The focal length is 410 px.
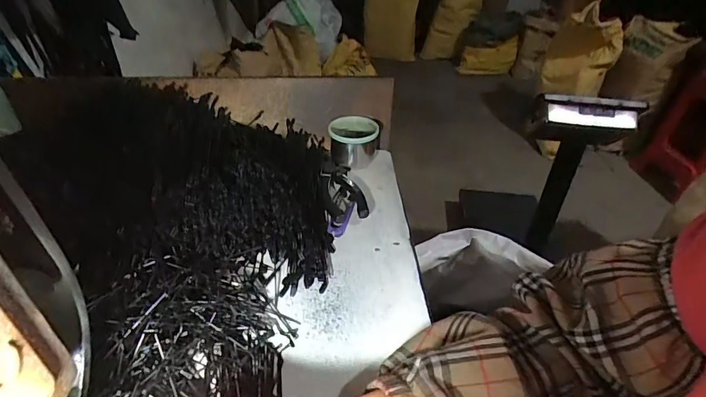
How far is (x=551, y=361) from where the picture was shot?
283mm

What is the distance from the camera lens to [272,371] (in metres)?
0.33

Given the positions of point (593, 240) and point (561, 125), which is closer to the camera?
point (561, 125)

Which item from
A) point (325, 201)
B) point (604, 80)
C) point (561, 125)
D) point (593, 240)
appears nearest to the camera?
point (325, 201)

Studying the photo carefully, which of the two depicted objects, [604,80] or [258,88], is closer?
[258,88]

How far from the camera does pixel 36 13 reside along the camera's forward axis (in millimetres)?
654

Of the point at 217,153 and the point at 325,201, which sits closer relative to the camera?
the point at 217,153

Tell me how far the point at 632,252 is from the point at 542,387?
11.1 centimetres

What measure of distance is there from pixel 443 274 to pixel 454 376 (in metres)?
0.70

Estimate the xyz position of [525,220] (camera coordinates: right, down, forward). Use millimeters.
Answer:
(792, 100, 1886)

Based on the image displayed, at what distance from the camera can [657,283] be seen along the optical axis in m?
0.26

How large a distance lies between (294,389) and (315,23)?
2.14 meters

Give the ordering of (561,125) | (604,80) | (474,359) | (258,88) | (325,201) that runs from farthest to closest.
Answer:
(604,80) > (561,125) > (258,88) > (325,201) > (474,359)

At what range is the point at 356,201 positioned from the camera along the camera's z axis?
0.51 meters

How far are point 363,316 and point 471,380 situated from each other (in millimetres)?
143

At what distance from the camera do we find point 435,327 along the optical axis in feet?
1.02

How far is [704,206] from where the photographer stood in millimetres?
1208

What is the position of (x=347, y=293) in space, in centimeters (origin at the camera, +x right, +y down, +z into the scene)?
(-0.5, 9.3, 40.0)

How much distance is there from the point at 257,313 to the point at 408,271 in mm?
159

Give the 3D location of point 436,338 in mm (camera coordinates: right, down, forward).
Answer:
(62, 104, 305)

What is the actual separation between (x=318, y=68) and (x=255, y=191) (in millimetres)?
1927

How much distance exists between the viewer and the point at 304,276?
0.41 metres

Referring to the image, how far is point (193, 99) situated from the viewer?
57.9cm
